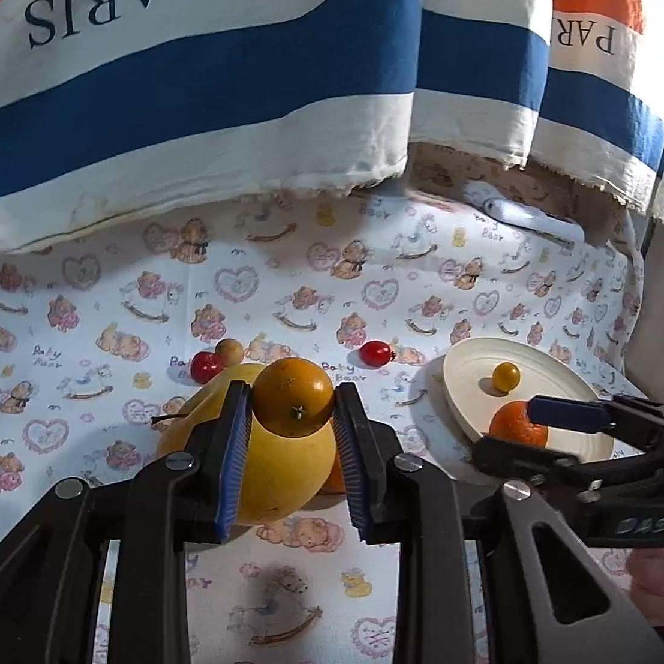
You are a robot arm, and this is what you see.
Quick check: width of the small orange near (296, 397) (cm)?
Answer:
About 3 cm
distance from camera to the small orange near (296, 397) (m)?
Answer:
About 0.11 m
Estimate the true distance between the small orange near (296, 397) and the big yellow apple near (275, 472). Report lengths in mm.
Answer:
About 59 mm
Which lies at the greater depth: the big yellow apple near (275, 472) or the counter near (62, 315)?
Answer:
The counter
